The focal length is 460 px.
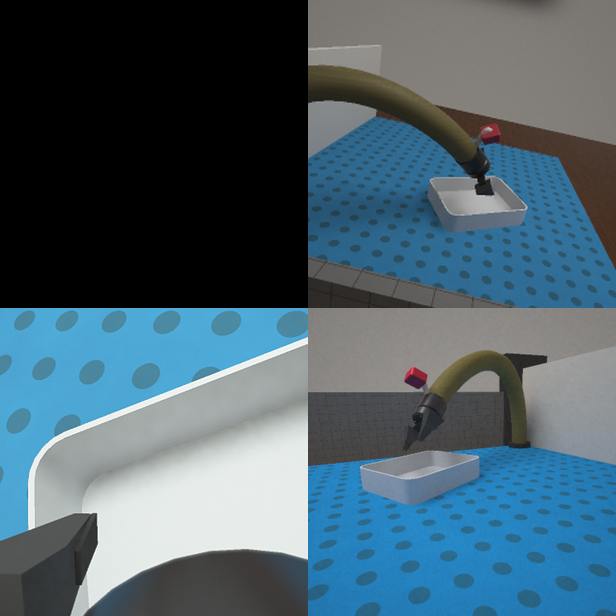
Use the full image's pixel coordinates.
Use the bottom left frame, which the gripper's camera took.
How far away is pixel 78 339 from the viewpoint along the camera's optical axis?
1.151ft

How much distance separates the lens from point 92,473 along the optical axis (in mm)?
281

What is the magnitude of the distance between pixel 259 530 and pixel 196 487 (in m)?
0.044

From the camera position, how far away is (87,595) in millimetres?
255

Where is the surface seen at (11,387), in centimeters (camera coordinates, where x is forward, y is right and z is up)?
(35.9, -10.9, 5.8)

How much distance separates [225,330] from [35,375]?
0.150 metres

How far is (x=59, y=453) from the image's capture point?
0.255 metres

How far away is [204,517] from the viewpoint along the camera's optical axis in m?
0.244

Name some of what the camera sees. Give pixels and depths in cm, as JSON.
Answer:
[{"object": "tray", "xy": [247, 466], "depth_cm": 24.6}]

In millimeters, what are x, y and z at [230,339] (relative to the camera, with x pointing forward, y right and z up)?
(291, 50, 79)

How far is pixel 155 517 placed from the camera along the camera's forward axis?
0.843ft

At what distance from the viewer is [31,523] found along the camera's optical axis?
232mm

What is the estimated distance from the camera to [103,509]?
0.898 ft
